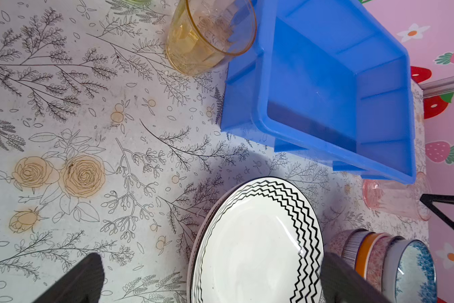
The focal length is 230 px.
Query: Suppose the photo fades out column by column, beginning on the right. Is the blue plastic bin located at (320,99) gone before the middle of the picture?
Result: yes
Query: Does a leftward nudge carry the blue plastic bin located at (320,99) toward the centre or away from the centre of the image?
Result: toward the centre
